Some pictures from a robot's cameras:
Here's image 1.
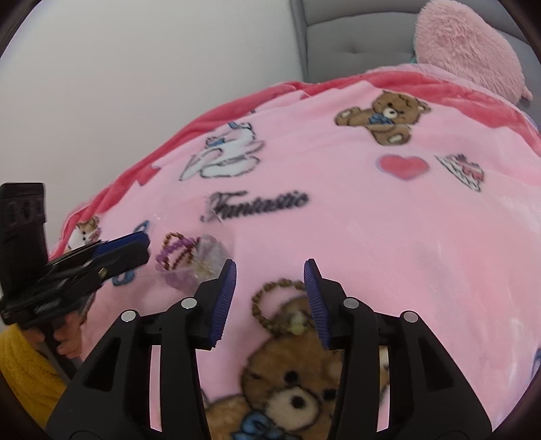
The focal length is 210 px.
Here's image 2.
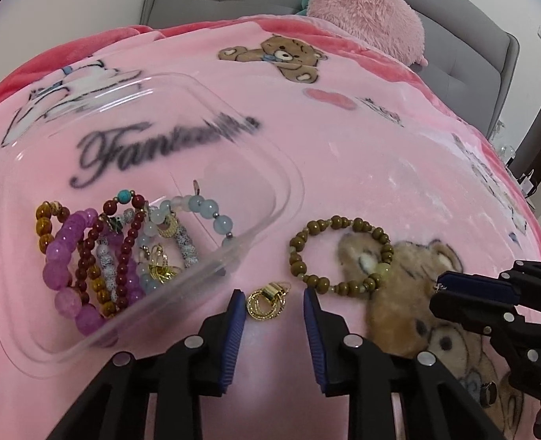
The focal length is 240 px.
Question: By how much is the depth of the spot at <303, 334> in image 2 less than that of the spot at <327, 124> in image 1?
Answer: 12.2 inches.

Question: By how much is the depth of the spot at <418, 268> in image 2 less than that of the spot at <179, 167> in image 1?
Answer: 12.2 inches.

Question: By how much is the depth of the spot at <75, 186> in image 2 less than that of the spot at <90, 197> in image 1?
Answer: 14.3 inches.

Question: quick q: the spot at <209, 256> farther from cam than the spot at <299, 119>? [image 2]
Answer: No.

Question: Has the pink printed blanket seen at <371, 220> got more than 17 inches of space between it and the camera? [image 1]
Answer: No.

